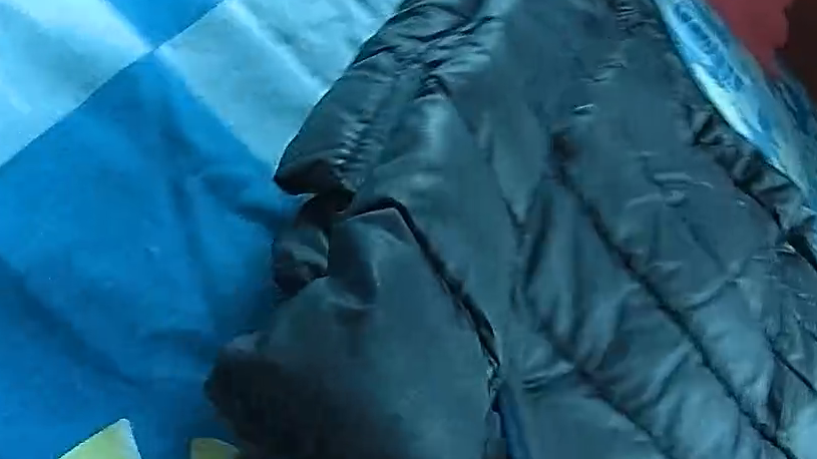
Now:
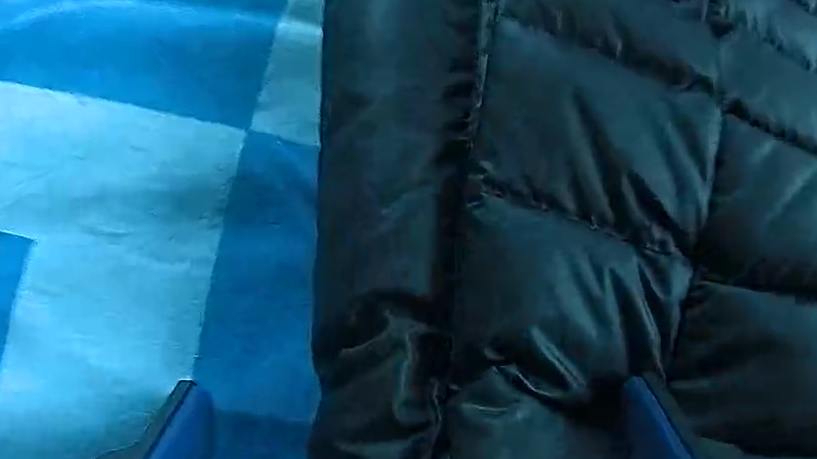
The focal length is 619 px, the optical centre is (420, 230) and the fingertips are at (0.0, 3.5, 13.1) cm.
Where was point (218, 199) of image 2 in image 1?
[92, 79]
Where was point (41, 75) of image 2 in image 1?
out of view
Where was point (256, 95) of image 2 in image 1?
[174, 34]
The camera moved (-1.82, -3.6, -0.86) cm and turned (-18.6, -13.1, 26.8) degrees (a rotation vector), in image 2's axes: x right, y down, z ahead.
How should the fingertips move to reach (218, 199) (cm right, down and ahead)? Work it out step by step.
In image 1: (92, 79)
Lens distortion: large, but it mostly cancels out here
Corrected for the turn = (92, 79) rotated by (18.6, 13.1, -26.8) degrees = (155, 17)
Disparity in y = 17 - 199 = -182 px
Pixels from centre = 17 - 230 = -213 px
Depth = (focal length · move down - pixels from centre · move ahead) / disparity = (619 · (-3.6) - (-213) · (-0.86)) / (-182) = (-2228.4 - 183.18) / (-182) = -2411.58 / (-182) = 13.3 cm
Right of the camera ≈ -4.5 cm
Down from the camera ≈ -0.7 cm
From the fingertips = (right, down, depth) - fingertips = (-4.5, -0.7, 13.3) - (0.0, 3.5, 13.1) = (-4.5, -4.2, 0.2) cm
Between the fingers? no
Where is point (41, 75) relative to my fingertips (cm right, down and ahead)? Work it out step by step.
In image 1: out of view, so can't triangulate
Depth by eye ≈ 13.6 cm
Right of the camera ≈ -9.9 cm
Down from the camera ≈ -4.1 cm
From the fingertips = (right, down, depth) - fingertips = (-9.9, -4.1, 13.6) - (0.0, 3.5, 13.1) = (-9.9, -7.6, 0.5) cm
Between the fingers? no
